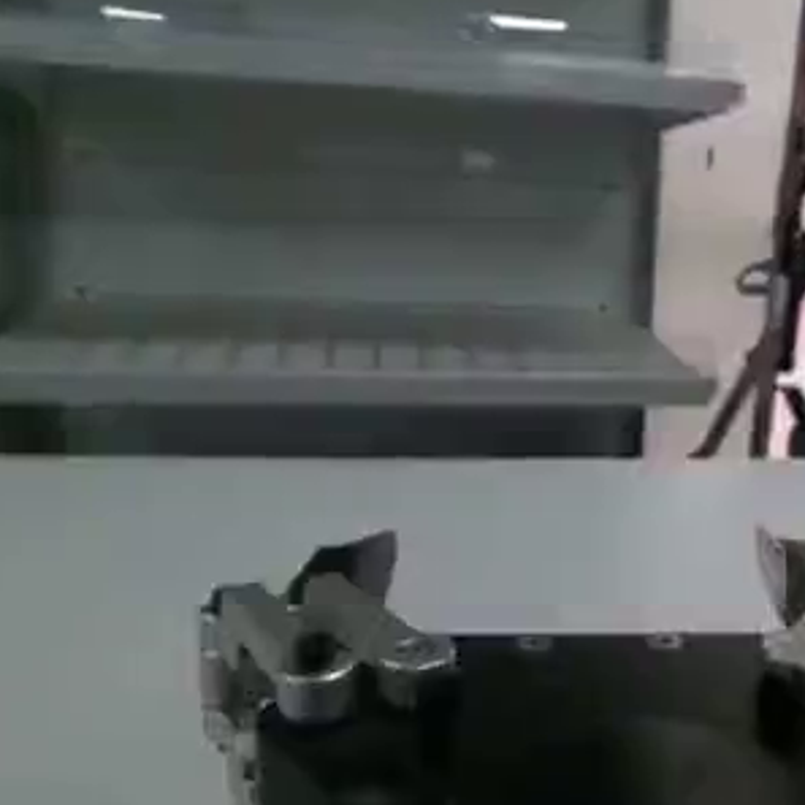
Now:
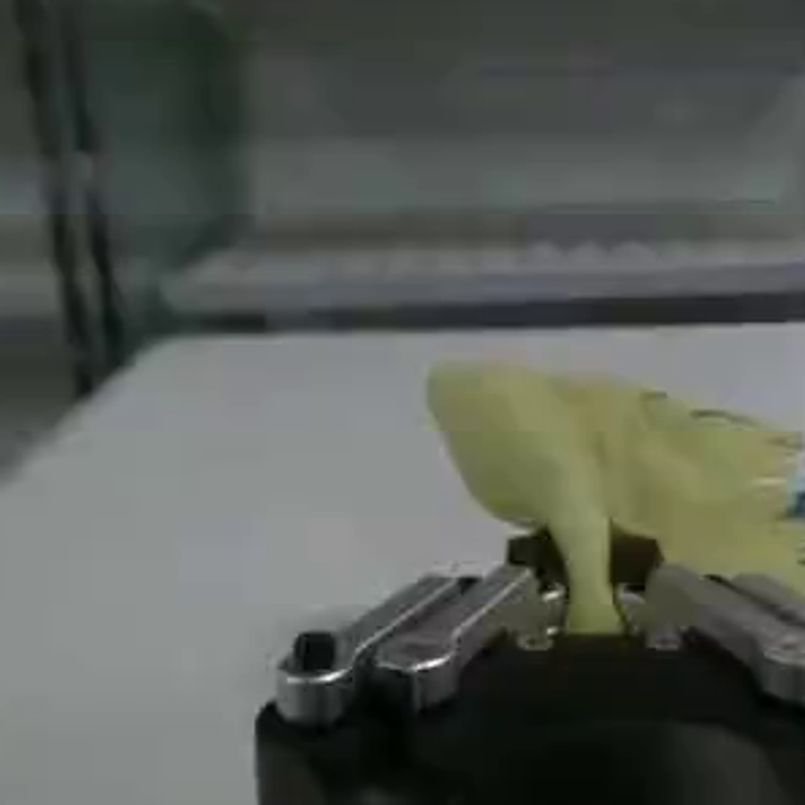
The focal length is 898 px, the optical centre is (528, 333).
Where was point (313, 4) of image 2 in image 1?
[132, 84]
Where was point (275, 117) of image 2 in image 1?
[83, 195]
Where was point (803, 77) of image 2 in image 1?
[621, 193]
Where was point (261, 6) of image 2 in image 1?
[76, 81]
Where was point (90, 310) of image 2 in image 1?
out of view
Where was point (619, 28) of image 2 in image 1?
[446, 134]
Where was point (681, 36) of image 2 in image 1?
[506, 146]
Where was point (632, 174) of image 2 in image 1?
[454, 276]
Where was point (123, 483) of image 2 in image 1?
out of view
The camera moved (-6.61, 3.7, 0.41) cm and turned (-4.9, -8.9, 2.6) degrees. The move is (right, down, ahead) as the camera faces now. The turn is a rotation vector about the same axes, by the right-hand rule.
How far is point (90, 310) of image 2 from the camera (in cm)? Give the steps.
Match in image 1: out of view, so can't triangulate
Estimated depth: about 92.5 cm
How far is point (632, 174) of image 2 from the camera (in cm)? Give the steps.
Match in image 1: (454, 276)
Lens distortion: small
With the camera's turn undone = (454, 276) rotated by (4.9, 8.9, -2.6) degrees = (589, 199)
Parallax in x = 589 - 632 = -43 px
Pixels from centre = 589 - 528 = 61 px
Depth = (focal length * move right - pixels from centre * move ahead) / parallax = (898 * (-6.61) - 61 * 0.41) / (-43) = (-5935.78 - 25.01) / (-43) = -5960.79 / (-43) = 138.6 cm
